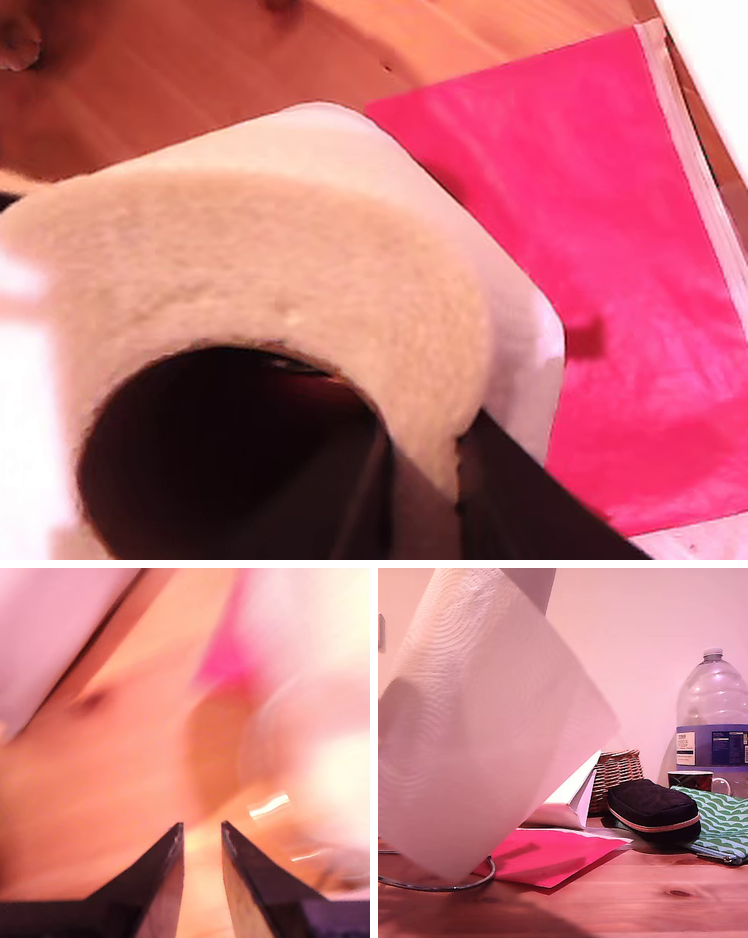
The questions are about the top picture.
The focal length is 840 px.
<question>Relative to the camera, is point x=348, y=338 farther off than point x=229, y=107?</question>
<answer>Nope.</answer>
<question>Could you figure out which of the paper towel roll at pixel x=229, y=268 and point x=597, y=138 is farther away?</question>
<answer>Point x=597, y=138.</answer>
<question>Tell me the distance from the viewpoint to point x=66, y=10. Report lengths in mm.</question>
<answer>Roughly 546 mm.</answer>
